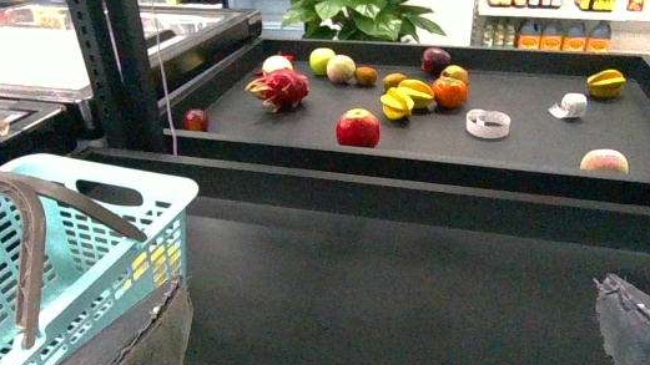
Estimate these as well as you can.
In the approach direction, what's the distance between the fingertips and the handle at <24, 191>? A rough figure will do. 25 cm
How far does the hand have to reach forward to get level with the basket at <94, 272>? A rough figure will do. 28 cm
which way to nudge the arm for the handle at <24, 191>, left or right Left
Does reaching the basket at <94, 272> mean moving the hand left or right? Left
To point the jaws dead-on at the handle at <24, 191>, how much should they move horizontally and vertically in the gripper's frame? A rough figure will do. 26 cm to the left and 14 cm down
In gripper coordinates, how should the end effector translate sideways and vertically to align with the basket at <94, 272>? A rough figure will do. 25 cm to the left and 25 cm down
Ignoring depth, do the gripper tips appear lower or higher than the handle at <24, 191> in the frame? Lower
